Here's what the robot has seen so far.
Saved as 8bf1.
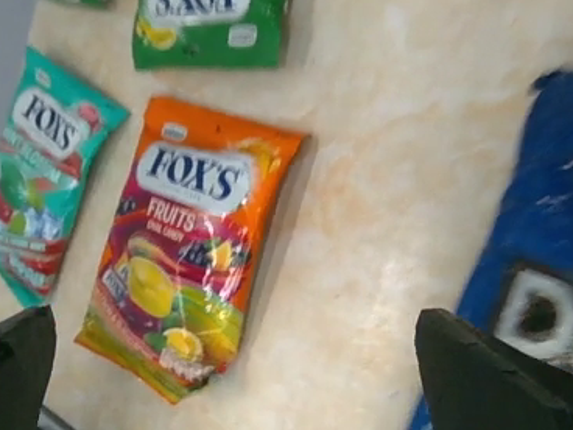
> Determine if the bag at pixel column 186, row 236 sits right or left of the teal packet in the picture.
right
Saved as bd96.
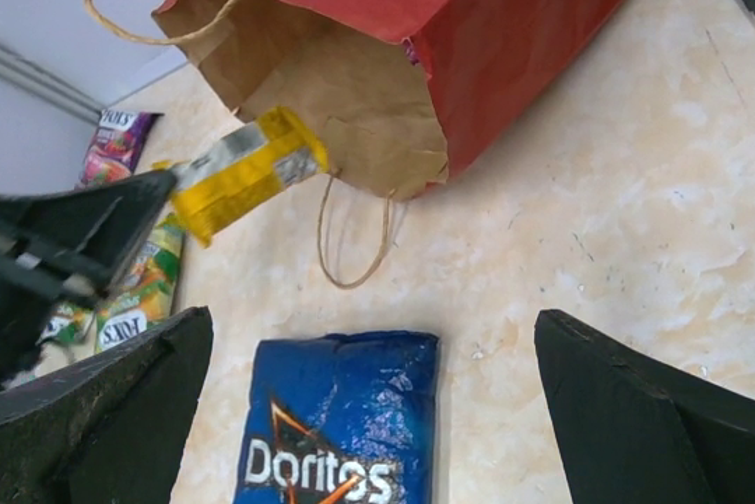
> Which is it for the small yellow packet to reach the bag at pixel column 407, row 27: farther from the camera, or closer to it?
closer
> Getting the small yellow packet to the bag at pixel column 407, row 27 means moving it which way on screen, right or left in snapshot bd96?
right
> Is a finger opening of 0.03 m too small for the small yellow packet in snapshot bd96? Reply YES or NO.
YES
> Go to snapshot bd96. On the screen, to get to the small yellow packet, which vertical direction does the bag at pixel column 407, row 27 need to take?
down
